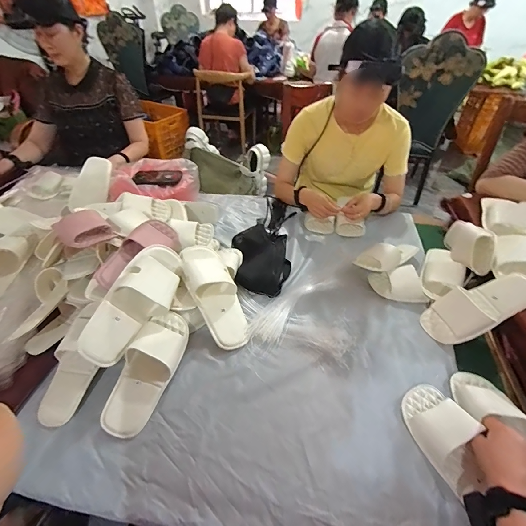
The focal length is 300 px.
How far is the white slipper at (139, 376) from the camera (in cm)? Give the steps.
Edges: (176, 313), (110, 435)
True span across the line of sight ≈ 28.3 cm
Apparent span = √((176 - 110)² + (435 - 313)²) = 139 px
Depth = focal length · true span / apparent span = 300 · 28.3 / 139 = 61.1 cm
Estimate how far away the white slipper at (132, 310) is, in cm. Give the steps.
Edges: (174, 251), (93, 363)
True span across the line of sight ≈ 30.3 cm
Apparent span = √((174 - 93)² + (363 - 251)²) = 138 px
Depth = focal length · true span / apparent span = 300 · 30.3 / 138 = 65.9 cm
